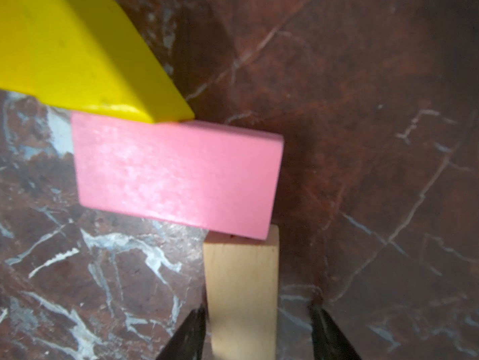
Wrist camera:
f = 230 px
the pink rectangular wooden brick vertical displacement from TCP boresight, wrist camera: Up 2.4 inches.
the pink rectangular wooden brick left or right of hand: Left.
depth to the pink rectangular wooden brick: 2.6 inches.
